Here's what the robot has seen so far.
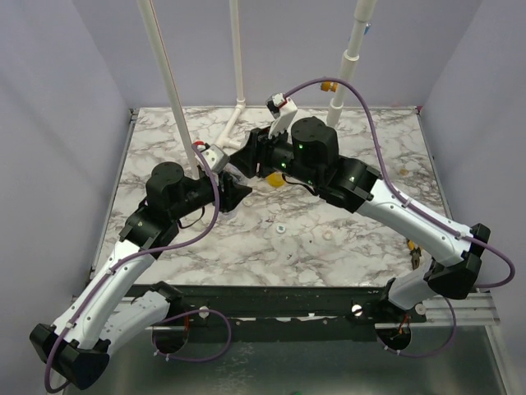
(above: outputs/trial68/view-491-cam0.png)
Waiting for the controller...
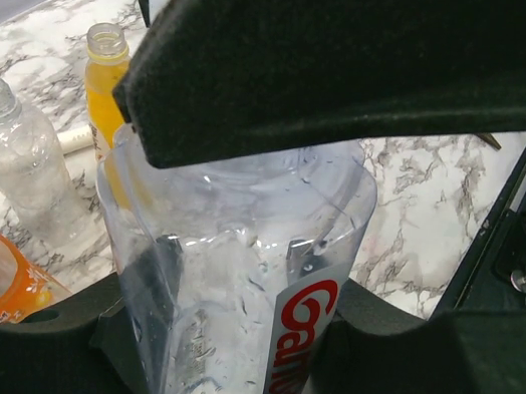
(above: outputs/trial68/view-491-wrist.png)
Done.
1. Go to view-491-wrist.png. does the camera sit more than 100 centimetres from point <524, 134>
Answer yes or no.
No
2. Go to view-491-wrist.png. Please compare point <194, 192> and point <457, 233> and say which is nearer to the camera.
Point <194, 192>
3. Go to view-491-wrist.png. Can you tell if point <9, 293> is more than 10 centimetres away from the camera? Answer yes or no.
Yes
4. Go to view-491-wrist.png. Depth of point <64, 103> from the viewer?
51.5 centimetres
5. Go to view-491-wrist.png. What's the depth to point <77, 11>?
60.2 centimetres
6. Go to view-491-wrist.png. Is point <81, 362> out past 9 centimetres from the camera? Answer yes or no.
No
